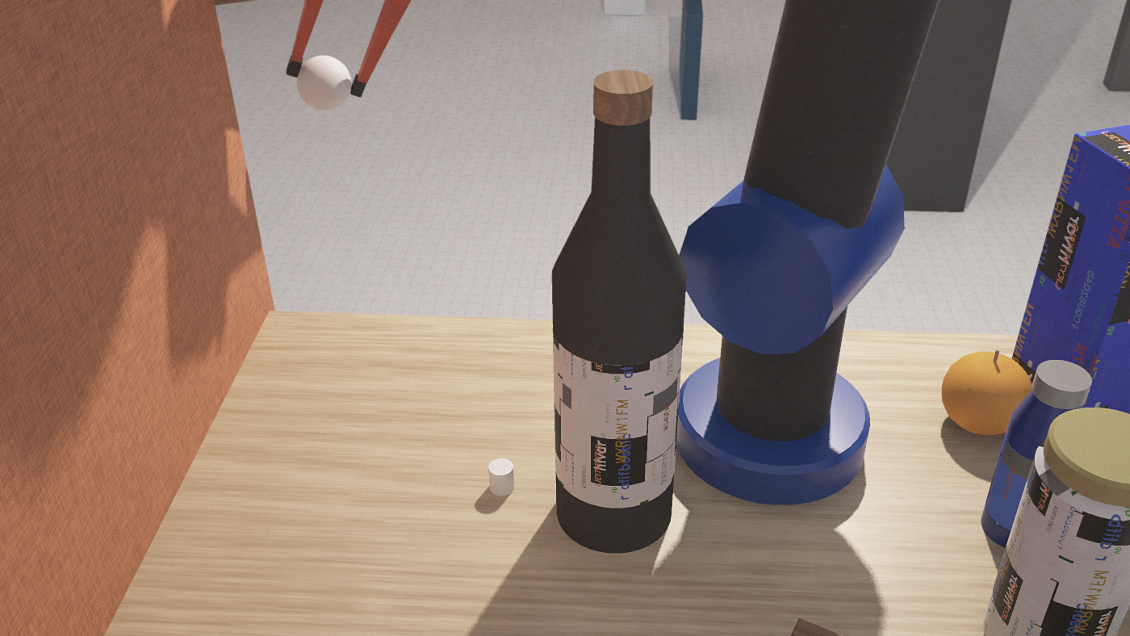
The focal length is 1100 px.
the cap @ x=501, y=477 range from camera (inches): 28.8
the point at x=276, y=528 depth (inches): 28.3
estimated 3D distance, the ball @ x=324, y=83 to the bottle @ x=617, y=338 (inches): 15.2
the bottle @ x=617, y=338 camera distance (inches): 23.6
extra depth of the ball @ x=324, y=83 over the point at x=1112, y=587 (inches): 11.7
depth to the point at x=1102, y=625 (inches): 22.8
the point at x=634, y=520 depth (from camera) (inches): 26.9
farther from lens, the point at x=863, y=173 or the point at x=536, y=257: point at x=536, y=257
